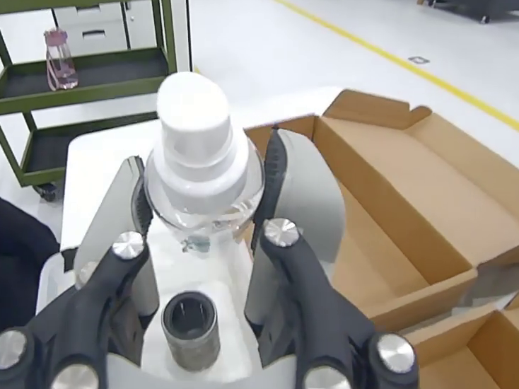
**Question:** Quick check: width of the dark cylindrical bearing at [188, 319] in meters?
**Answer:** 0.046 m

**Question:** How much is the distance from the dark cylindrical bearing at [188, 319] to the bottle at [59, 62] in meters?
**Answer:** 1.149 m

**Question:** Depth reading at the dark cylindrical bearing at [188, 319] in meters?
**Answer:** 0.326 m

